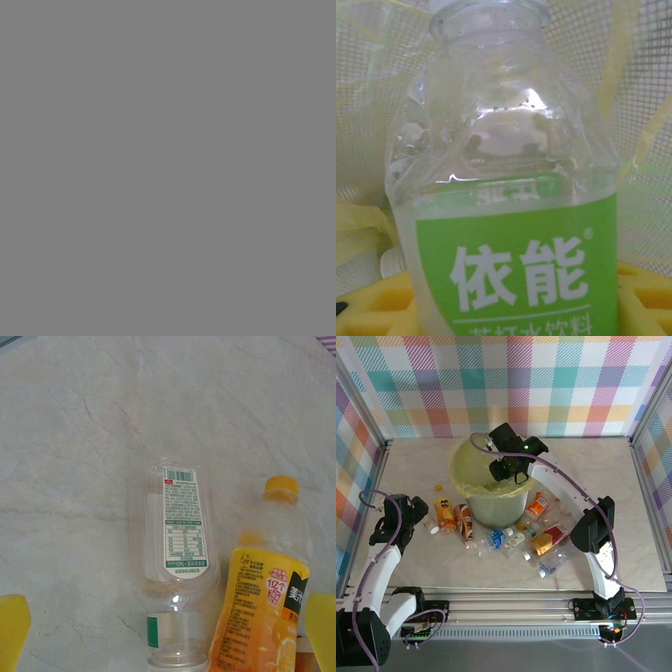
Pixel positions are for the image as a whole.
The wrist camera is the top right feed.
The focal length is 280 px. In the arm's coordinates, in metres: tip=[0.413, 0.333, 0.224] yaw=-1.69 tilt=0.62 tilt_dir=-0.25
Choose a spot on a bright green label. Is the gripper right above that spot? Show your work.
Bright green label: at (516, 232)
Spot straight below the gripper: (527, 272)
Gap right in the image ≈ -0.007 m
Gap up in the image ≈ 0.016 m
Image right, in the arm's axes = (cos(yaw), sin(yaw)) = (cos(-1.69), sin(-1.69)) = (-0.119, -0.993)
Image up, in the arm's axes = (-sin(yaw), cos(yaw)) = (0.993, -0.119)
Move = gap right × image right + gap up × image up = -0.007 × (-0.119, -0.993) + 0.016 × (0.993, -0.119) = (0.017, 0.005) m
Goal = tip + move = (0.413, 0.333) + (0.017, 0.005) = (0.430, 0.338) m
Length of the move = √(0.017² + 0.005²) = 0.018 m
Lined up (within 0.02 m)? 0.018 < 0.02, so yes
